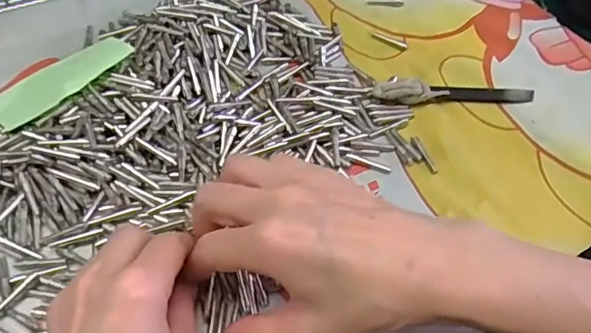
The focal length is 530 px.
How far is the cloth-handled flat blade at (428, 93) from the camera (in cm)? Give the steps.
Edge pixels: (371, 91), (533, 91)
Physical span ≈ 11.0 cm
Span in pixels = 533 − 371 = 162 px
Distance = focal length × physical span / span in pixels = 530 × 11.0 / 162 = 36.0 cm
